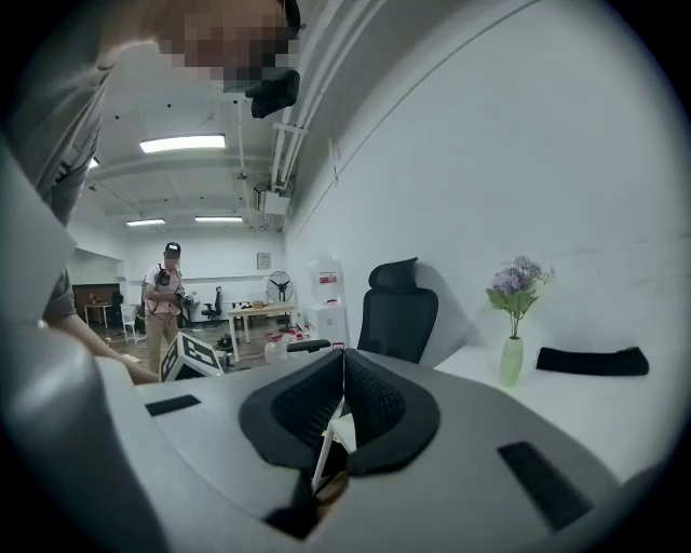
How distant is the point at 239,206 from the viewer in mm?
3778

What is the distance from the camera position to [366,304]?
3.331 ft

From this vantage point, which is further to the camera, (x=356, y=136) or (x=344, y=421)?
(x=356, y=136)

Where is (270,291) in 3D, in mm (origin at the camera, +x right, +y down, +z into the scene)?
(-1827, 461, 3740)

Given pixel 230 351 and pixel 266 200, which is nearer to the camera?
pixel 230 351

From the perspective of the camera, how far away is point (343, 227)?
58.57 inches

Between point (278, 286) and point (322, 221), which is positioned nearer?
point (322, 221)

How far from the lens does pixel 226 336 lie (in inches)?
98.00

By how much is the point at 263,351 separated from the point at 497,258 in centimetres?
310.7

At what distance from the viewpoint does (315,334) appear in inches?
57.02

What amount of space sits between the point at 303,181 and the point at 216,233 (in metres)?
3.673

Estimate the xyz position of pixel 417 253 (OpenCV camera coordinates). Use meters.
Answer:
(0.367, -0.097, 0.789)

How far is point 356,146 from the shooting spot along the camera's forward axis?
3.903ft

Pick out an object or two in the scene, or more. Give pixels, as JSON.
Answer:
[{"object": "handle", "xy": [323, 455]}]

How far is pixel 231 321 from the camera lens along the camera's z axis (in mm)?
1992

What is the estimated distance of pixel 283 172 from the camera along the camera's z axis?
2.151m

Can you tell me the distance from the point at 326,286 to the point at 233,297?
178.64 inches

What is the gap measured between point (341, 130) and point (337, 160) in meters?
0.352
